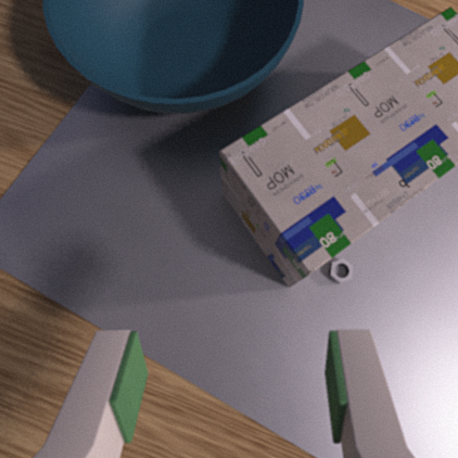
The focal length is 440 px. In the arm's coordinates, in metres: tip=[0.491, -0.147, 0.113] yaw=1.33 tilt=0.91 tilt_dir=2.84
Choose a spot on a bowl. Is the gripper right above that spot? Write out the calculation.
Bowl: pixel (174, 1)
Spot straight below the gripper: (232, 338)
Error right in the image ~ -0.047 m
Error up in the image ~ 0.227 m
Image right, in the arm's axes = (cos(yaw), sin(yaw)) = (cos(1.33), sin(1.33)) = (0.238, 0.971)
Image up, in the arm's axes = (-sin(yaw), cos(yaw)) = (-0.971, 0.238)
Move = error right * image right + error up * image up = -0.047 * (0.238, 0.971) + 0.227 * (-0.971, 0.238) = (-0.232, 0.008) m
Goal = tip + move = (0.491, -0.147) + (-0.232, 0.008) = (0.259, -0.139) m
Distance to move = sqrt((-0.232)**2 + 0.008**2) = 0.232 m
Lined up (within 0.02 m)? 0.232 >= 0.02, so no
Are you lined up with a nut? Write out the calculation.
Nut: pixel (347, 268)
Spot straight below the gripper: (232, 338)
Error right in the image ~ 0.069 m
Error up in the image ~ 0.039 m
Image right, in the arm's axes = (cos(yaw), sin(yaw)) = (cos(1.33), sin(1.33)) = (0.238, 0.971)
Image up, in the arm's axes = (-sin(yaw), cos(yaw)) = (-0.971, 0.238)
Move = error right * image right + error up * image up = 0.069 * (0.238, 0.971) + 0.039 * (-0.971, 0.238) = (-0.021, 0.076) m
Goal = tip + move = (0.491, -0.147) + (-0.021, 0.076) = (0.470, -0.071) m
Distance to move = sqrt((-0.021)**2 + 0.076**2) = 0.079 m
Lined up (within 0.02 m)? 0.079 >= 0.02, so no
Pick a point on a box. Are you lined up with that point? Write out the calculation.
Box: pixel (369, 142)
Spot straight below the gripper: (232, 338)
Error right in the image ~ 0.065 m
Error up in the image ~ 0.092 m
Image right, in the arm's axes = (cos(yaw), sin(yaw)) = (cos(1.33), sin(1.33)) = (0.238, 0.971)
Image up, in the arm's axes = (-sin(yaw), cos(yaw)) = (-0.971, 0.238)
Move = error right * image right + error up * image up = 0.065 * (0.238, 0.971) + 0.092 * (-0.971, 0.238) = (-0.074, 0.085) m
Goal = tip + move = (0.491, -0.147) + (-0.074, 0.085) = (0.417, -0.062) m
Distance to move = sqrt((-0.074)**2 + 0.085**2) = 0.113 m
Lined up (within 0.02 m)? 0.113 >= 0.02, so no
